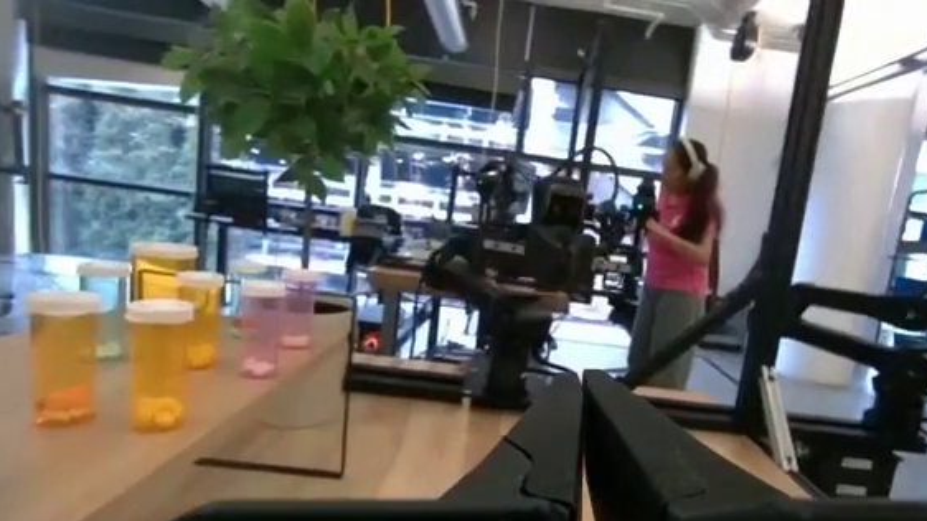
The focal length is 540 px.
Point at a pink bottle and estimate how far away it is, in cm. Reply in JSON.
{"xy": [263, 294], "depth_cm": 33.7}
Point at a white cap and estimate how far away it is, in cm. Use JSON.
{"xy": [170, 312], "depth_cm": 25.1}
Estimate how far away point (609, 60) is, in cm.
428.9
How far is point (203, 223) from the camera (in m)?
3.973
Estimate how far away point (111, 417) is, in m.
0.266
